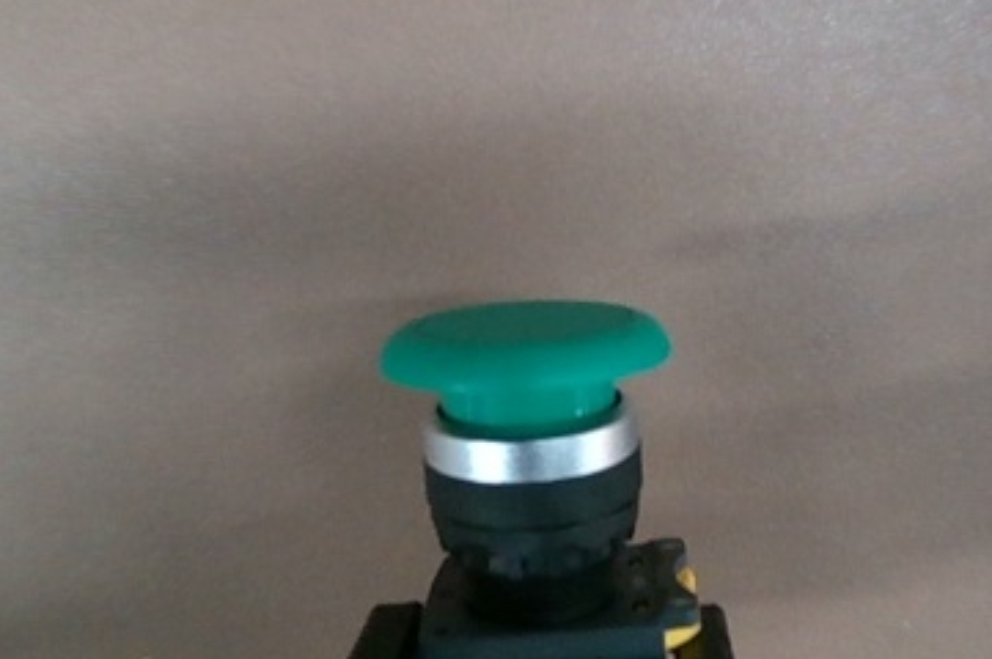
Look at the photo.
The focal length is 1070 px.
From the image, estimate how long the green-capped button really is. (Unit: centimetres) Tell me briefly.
3.6 centimeters.
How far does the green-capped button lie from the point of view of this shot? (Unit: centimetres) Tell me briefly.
It's roughly 13.3 centimeters from the lens.
